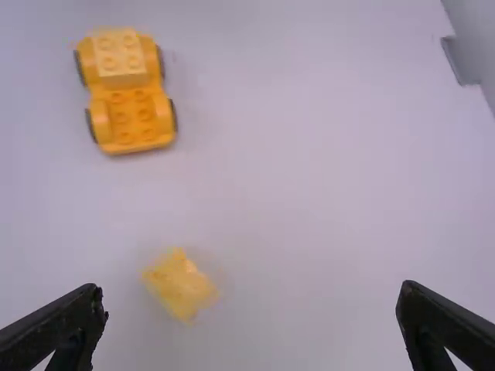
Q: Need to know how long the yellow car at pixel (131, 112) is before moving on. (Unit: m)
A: 0.087 m
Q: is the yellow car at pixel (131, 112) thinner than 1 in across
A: No
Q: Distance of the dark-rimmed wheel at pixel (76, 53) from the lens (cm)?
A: 21.4 cm
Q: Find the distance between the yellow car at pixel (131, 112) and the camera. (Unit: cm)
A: 22.3 cm
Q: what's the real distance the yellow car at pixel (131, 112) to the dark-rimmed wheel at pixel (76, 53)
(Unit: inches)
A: 2.2 in
